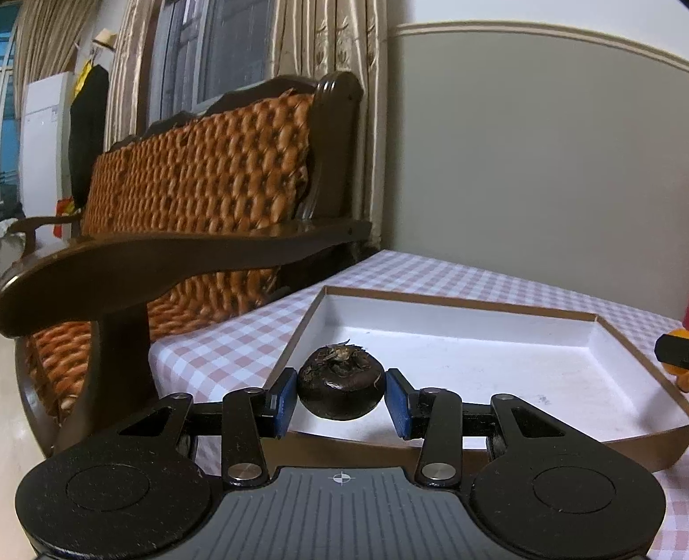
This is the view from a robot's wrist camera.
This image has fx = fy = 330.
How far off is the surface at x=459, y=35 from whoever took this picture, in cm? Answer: Approximately 55.0cm.
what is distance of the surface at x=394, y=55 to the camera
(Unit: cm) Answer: Approximately 64.3cm.
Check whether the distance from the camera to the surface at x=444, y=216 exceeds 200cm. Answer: No.
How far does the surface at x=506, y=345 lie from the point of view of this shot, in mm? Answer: Approximately 322mm.
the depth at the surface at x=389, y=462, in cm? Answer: Approximately 14.1cm.
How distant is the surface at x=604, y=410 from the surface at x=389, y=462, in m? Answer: Approximately 0.223m.
